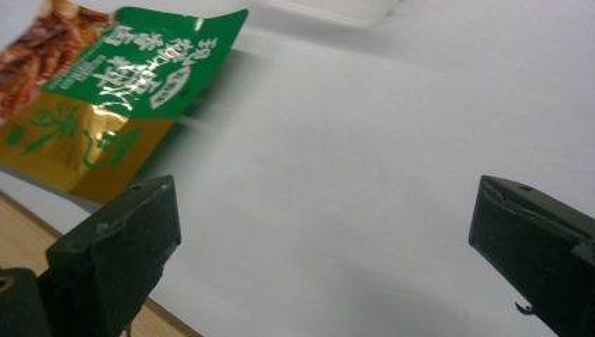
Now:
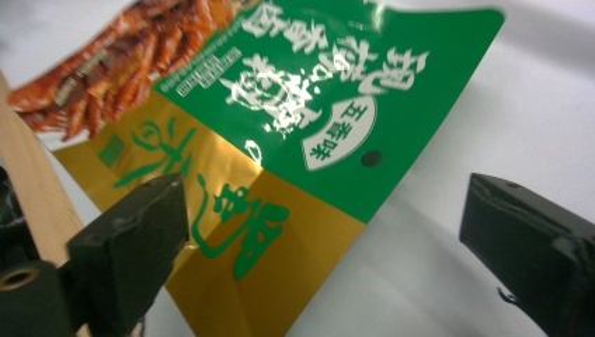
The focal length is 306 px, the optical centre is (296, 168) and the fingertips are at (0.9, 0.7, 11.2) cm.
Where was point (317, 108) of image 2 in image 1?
[159, 80]
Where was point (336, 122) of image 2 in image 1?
[169, 83]
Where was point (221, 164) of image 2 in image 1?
[99, 121]
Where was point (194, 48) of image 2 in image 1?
[70, 60]
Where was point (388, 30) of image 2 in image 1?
[199, 30]
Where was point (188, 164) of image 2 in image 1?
[76, 126]
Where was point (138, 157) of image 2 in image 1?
[37, 133]
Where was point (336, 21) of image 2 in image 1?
[168, 30]
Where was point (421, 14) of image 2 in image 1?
[218, 17]
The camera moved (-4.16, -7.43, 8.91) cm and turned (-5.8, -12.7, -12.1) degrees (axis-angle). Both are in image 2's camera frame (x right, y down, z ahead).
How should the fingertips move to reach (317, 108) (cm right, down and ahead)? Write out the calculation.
Same point in image 1: (159, 80)
Lens distortion: small
Without the rotation = (159, 80) rotated by (5.8, 12.7, 12.1) degrees = (254, 33)
Shift in y = 33 − 108 = -75 px
Pixels from centre = 33 − 168 = -135 px
Depth = (focal length × move down − pixels from centre × move ahead) ÷ shift = (306 × (-7.43) − (-135) × 8.91) ÷ (-75) = (-2273.58 − (-1202.85)) ÷ (-75) = -1070.73 ÷ (-75) = 14.3 cm
Right of the camera = (x − centre x) × depth ÷ focal length = (317 − 296) × 14.3 ÷ 306 = 1.0 cm
Down from the camera = (y − centre y) × depth ÷ focal length = (108 − 168) × 14.3 ÷ 306 = -2.8 cm
Offset = (right, down, depth) − fingertips = (1.0, -2.8, 14.3) − (0.9, 0.7, 11.2) = (0.1, -3.5, 3.1) cm
Is that point where the fingertips would close? no
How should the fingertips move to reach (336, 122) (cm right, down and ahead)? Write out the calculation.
Same point in image 1: (169, 83)
Lens distortion: small
Without the rotation = (169, 83) rotated by (5.8, 12.7, 12.1) degrees = (262, 37)
Shift in y = 37 − 122 = -85 px
Pixels from centre = 37 − 168 = -131 px
Depth = (focal length × move down − pixels from centre × move ahead) ÷ shift = (306 × (-7.43) − (-131) × 8.91) ÷ (-85) = (-2273.58 − (-1167.21)) ÷ (-85) = -1106.37 ÷ (-85) = 13.0 cm
Right of the camera = (x − centre x) × depth ÷ focal length = (336 − 296) × 13.0 ÷ 306 = 1.7 cm
Down from the camera = (y − centre y) × depth ÷ focal length = (122 − 168) × 13.0 ÷ 306 = -2.0 cm
Offset = (right, down, depth) − fingertips = (1.7, -2.0, 13.0) − (0.9, 0.7, 11.2) = (0.8, -2.7, 1.8) cm
Is that point where the fingertips would close? no
